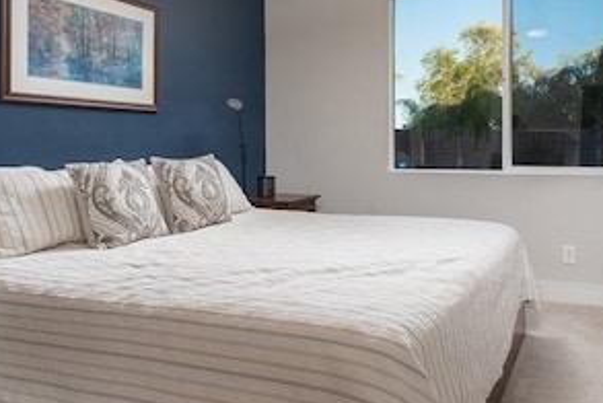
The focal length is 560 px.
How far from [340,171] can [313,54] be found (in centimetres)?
99

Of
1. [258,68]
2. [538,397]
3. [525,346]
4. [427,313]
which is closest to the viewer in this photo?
[427,313]

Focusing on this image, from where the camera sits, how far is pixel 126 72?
3.44 m

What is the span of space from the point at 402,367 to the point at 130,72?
2.76m

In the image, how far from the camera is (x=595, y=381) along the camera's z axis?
8.20 ft

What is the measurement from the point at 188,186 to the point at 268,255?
1.01 m

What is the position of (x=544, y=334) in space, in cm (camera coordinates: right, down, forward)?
(142, 76, 316)

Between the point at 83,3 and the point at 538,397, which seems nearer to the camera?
the point at 538,397

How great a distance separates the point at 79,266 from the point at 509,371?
73.0 inches

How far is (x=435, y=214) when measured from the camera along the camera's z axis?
13.6 ft

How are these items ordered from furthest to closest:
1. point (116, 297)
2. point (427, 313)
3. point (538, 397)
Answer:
point (538, 397) > point (116, 297) > point (427, 313)

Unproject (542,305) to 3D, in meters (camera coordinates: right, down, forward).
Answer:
(1.65, 0.70, 3.71)

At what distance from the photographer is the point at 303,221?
313 centimetres

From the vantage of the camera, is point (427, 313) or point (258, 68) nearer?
point (427, 313)

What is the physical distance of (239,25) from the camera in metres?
4.42

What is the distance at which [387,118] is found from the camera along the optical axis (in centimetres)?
431

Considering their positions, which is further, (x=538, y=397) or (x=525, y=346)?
(x=525, y=346)

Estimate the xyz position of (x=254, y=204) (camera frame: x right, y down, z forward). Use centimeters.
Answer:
(-31, 1, 403)

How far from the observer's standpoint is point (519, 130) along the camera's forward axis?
3.87 metres

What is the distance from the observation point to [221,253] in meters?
2.31

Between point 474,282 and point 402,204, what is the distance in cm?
252

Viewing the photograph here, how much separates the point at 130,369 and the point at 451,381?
883 millimetres

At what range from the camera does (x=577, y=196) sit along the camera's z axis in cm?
367
